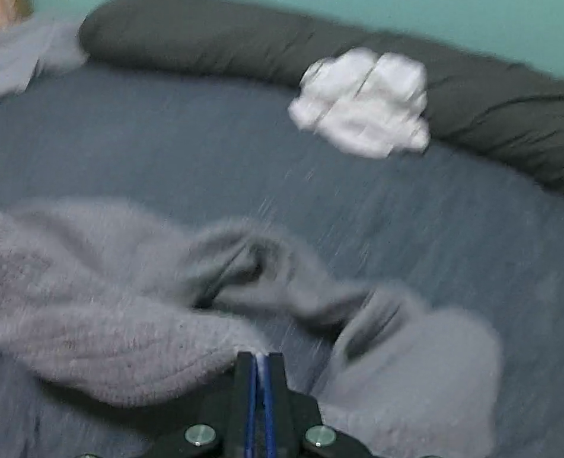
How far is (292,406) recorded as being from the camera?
0.288 ft

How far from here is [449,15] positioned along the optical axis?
827 mm

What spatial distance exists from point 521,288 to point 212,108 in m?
0.681

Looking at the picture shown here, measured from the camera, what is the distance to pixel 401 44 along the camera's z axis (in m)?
0.790

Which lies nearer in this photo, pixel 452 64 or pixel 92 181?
pixel 92 181

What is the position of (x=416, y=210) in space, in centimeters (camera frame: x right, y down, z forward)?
(21.2, -3.2, 54.6)

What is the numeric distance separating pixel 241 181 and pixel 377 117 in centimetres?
34.7

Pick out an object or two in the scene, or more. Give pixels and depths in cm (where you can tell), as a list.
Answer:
- sweater [94,291]
- bed sheet [556,308]: 40.9 cm

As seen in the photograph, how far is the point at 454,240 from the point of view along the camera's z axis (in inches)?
19.72

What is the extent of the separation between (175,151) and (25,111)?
53.9 centimetres

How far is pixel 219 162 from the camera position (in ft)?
1.920

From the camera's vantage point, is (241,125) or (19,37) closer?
(241,125)

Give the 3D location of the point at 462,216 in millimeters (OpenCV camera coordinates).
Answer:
(297, -27, 548)

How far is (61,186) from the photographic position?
0.504 m

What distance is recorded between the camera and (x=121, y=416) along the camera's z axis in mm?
266

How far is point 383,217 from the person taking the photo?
521 mm

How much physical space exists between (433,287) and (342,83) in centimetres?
49.5

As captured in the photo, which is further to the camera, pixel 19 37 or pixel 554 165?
pixel 19 37
